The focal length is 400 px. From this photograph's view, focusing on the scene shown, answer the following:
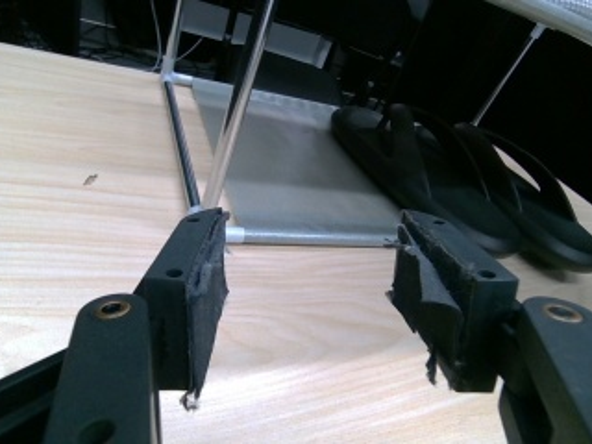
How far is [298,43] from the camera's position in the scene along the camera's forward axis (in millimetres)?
1751

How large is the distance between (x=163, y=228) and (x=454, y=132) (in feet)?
1.07

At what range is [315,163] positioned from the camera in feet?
1.31

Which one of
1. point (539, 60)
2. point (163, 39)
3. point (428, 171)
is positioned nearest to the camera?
point (428, 171)

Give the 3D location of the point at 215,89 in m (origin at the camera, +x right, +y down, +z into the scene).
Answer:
(-0.091, -0.150, 0.450)

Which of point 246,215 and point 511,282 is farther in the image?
point 246,215

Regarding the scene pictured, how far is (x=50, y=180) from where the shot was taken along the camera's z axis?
26.2cm

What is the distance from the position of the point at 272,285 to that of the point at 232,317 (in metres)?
0.04

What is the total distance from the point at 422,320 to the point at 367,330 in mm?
178

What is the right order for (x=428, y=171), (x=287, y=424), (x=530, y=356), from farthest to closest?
(x=428, y=171) → (x=287, y=424) → (x=530, y=356)

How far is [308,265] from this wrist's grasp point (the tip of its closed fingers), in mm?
173

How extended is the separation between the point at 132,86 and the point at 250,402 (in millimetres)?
345

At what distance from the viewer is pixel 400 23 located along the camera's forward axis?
1.02 metres

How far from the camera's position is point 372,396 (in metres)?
0.22

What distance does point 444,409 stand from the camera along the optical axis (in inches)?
9.05

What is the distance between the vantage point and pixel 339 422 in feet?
0.66

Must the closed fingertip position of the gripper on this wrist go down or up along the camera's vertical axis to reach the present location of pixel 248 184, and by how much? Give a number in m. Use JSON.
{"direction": "up", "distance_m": 0.039}

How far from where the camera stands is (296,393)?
205mm

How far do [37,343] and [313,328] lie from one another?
0.14m

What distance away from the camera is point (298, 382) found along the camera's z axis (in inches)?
8.30

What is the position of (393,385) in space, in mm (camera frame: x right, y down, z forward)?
(55, 93, 230)

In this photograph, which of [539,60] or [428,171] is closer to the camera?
[428,171]

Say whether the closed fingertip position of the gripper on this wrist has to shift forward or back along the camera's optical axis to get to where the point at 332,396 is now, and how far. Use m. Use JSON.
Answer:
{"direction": "forward", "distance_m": 0.097}

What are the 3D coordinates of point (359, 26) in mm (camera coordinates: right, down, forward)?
(160, -494, 1020)

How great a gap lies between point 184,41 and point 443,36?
118.5cm

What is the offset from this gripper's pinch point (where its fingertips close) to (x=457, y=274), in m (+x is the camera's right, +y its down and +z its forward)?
(0.027, 0.003, -0.035)
